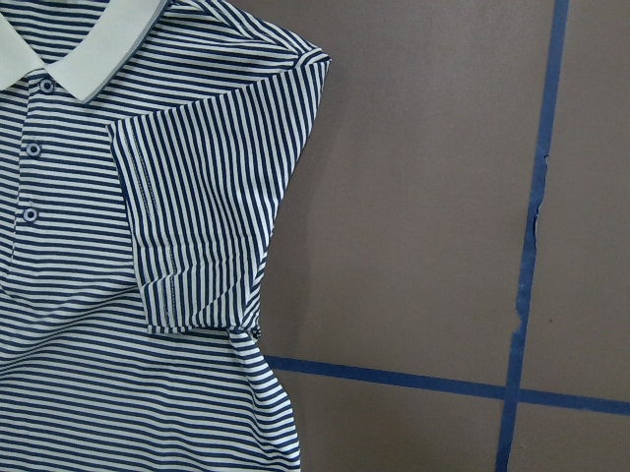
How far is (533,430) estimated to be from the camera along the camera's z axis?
33.1 centimetres

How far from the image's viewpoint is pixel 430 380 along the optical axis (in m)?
0.34

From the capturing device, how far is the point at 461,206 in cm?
33.6

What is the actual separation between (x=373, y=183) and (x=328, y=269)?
0.07 metres

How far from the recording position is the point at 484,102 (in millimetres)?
336

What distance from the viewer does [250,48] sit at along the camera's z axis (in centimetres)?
33.3

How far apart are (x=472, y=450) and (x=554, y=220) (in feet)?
0.59

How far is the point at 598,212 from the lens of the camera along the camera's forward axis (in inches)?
13.01

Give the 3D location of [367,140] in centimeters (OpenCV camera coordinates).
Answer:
(3.8, -7.1, 34.1)

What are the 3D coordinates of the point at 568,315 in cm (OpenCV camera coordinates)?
(18.3, 5.9, 33.1)

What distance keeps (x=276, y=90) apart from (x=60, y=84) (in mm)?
165

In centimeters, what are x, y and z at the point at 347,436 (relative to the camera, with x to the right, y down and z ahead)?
(2.4, 15.0, 33.8)

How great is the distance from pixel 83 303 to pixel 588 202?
379 mm

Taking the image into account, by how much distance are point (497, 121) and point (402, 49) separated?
0.09 meters

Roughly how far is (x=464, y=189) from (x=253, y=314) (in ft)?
0.58

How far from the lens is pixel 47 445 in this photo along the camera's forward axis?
340mm

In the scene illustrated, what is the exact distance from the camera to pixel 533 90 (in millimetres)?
334

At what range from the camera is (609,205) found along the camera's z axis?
1.083 feet
